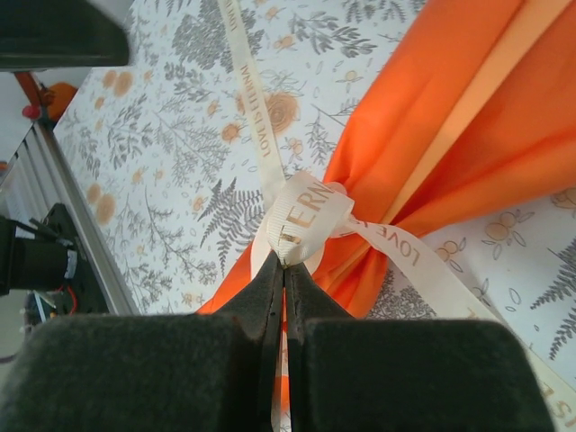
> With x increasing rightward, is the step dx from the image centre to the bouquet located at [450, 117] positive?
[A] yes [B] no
[A] yes
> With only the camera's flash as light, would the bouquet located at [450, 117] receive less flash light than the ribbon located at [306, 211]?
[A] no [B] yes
[B] yes
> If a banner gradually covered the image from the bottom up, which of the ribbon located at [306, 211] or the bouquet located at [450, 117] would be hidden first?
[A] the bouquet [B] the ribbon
[B] the ribbon
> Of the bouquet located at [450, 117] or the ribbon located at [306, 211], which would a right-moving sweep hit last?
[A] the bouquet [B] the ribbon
[A] the bouquet
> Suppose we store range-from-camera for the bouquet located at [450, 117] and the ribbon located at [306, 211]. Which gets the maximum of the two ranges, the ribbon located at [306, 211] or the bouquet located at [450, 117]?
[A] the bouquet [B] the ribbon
[A] the bouquet
